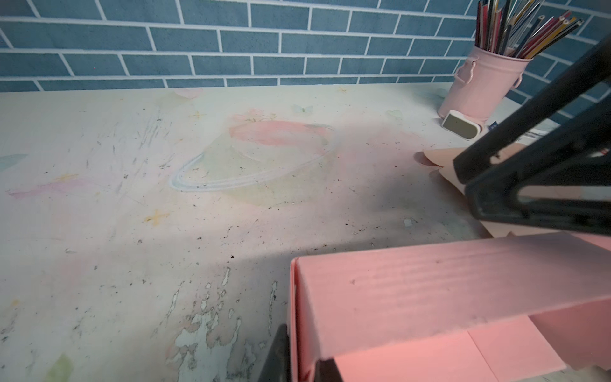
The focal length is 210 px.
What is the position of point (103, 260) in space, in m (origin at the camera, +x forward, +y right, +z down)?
(0.202, -0.182, 0.045)

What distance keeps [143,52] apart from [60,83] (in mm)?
171

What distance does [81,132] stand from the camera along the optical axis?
12.88 inches

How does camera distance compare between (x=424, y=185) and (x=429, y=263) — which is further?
(x=424, y=185)

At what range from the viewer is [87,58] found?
0.409 meters

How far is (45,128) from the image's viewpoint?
1.069 feet

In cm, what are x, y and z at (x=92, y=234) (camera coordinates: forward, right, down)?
(21.8, -20.9, 2.4)

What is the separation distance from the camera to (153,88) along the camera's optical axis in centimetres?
47.0

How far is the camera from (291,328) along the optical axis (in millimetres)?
80

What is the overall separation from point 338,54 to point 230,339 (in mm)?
593

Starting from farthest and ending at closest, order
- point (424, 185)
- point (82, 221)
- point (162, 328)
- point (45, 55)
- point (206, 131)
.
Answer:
1. point (45, 55)
2. point (206, 131)
3. point (424, 185)
4. point (82, 221)
5. point (162, 328)

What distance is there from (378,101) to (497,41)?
0.199 m

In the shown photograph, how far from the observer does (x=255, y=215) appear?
0.818 ft

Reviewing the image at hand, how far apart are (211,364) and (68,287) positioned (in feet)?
0.474

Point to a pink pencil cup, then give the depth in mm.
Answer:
(479,86), 392 mm

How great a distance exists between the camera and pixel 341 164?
0.325 meters

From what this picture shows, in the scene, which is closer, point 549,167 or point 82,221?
point 549,167

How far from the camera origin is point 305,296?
0.079 metres
